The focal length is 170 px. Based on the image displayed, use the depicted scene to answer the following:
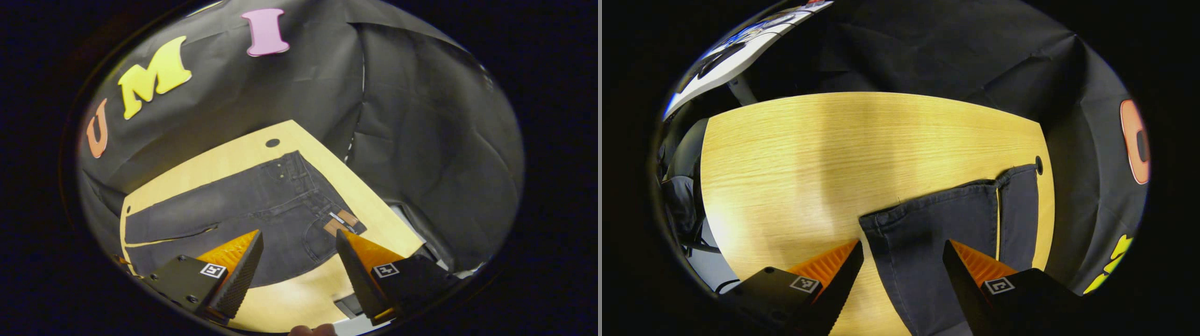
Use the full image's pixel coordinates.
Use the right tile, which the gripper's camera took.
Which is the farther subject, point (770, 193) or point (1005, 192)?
point (1005, 192)

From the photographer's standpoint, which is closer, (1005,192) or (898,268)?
(898,268)

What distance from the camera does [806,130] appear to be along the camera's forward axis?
0.458ft

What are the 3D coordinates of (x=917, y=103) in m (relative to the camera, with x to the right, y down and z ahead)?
(0.019, -0.093, 0.195)

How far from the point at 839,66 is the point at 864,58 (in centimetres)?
15.6

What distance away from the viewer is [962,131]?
0.216m

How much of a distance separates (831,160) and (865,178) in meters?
0.037

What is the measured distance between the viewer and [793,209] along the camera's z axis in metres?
0.122

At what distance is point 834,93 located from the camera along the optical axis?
0.516 ft

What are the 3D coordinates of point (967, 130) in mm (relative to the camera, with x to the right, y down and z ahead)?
(95, -62, 220)

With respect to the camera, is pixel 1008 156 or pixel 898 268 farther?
pixel 1008 156

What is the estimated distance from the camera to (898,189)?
166mm

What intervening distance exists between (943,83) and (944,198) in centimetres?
57.0

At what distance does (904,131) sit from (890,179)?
62 millimetres

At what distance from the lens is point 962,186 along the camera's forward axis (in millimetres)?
198

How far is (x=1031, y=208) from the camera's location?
0.901ft

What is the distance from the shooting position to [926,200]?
0.171 meters

